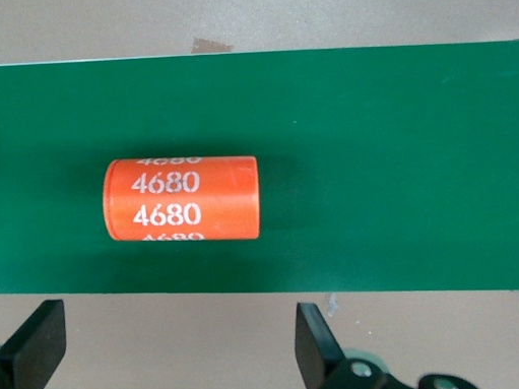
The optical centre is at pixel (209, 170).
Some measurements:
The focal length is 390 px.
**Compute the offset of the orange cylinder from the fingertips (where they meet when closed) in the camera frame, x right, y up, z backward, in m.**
(-0.003, 0.046, -0.030)

